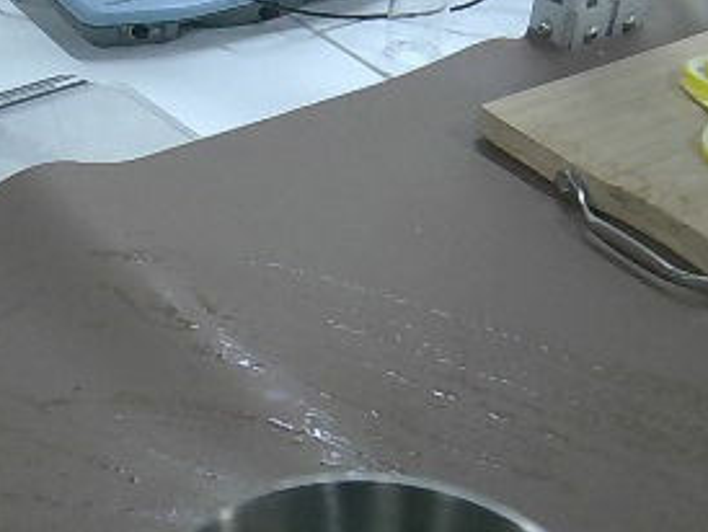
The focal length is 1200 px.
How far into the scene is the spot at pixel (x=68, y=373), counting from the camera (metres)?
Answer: 0.449 m.
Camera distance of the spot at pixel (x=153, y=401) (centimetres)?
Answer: 44.0 cm.
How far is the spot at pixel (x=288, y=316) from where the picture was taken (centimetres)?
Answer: 48.9 cm.
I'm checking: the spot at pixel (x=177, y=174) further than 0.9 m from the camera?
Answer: No.
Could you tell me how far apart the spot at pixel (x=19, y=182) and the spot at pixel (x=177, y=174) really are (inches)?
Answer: 2.9 in.
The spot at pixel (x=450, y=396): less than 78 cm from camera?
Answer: Yes.
